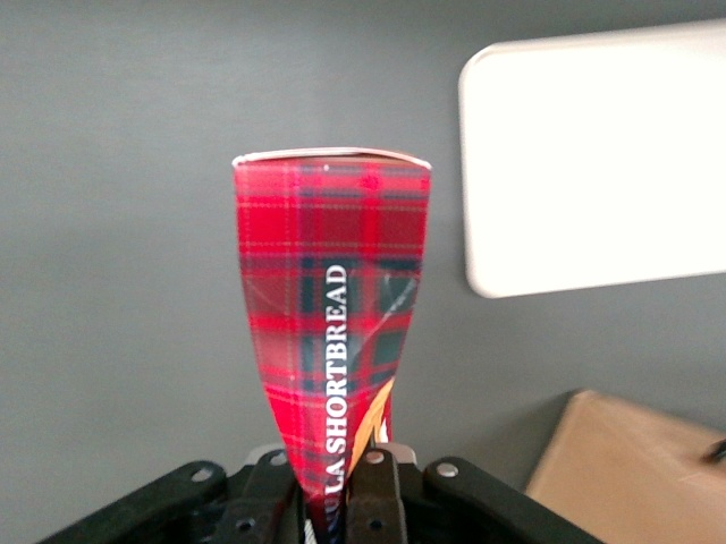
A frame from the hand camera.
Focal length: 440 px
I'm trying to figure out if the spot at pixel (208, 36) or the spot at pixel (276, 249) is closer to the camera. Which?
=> The spot at pixel (276, 249)
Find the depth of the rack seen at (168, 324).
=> Not in the image
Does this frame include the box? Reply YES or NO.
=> YES
